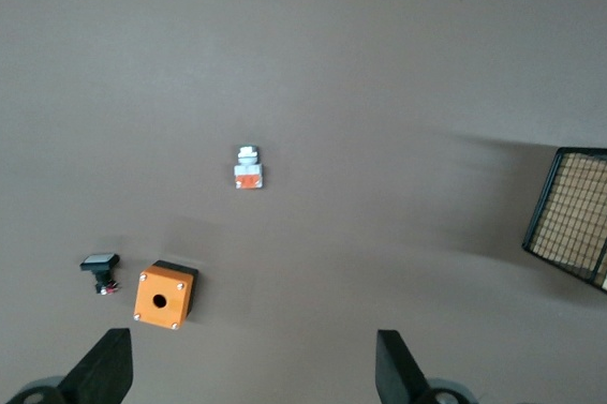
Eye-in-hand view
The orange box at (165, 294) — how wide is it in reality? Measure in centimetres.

8.1 centimetres wide.

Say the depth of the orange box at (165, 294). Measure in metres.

Roughly 0.613 metres.

